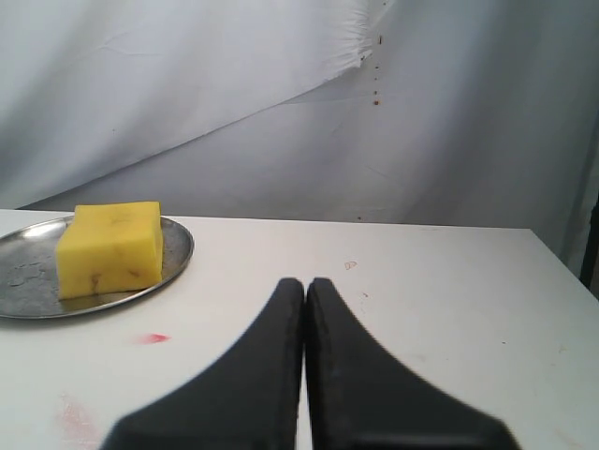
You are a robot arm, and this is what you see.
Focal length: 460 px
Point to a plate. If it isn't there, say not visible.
(28, 281)
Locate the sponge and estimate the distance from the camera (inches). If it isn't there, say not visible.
(109, 247), 20.0 in
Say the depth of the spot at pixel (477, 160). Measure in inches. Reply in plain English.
The distance between the lens and the spot at pixel (477, 160) is 37.5 in.
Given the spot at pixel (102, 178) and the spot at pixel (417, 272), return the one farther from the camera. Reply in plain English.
Out of the spot at pixel (102, 178) and the spot at pixel (417, 272), the one further from the camera is the spot at pixel (102, 178).
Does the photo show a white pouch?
No
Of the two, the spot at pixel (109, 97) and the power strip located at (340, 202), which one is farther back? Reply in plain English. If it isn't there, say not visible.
not visible
